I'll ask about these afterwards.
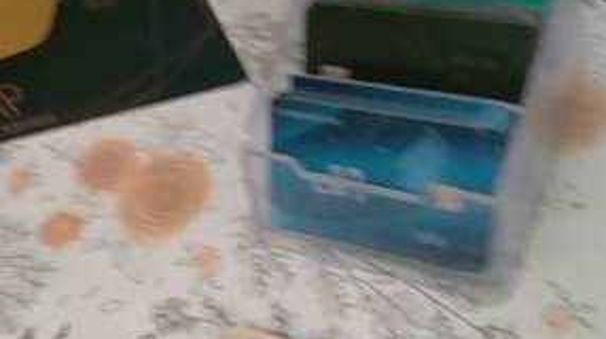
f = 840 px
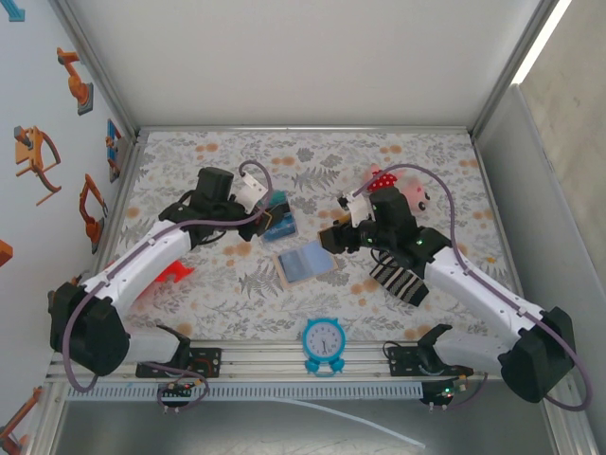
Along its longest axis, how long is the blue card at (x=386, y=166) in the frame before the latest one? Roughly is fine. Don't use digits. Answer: eighty-five millimetres
